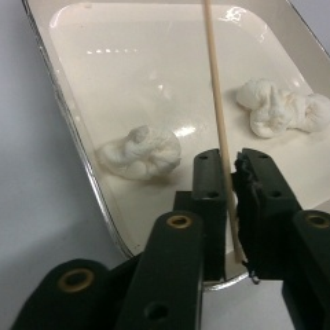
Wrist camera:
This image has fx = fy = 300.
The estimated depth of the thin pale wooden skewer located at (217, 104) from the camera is 14.3 cm.
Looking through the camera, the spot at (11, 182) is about 10.7 cm away.
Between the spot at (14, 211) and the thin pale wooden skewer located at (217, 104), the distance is 9.6 cm.
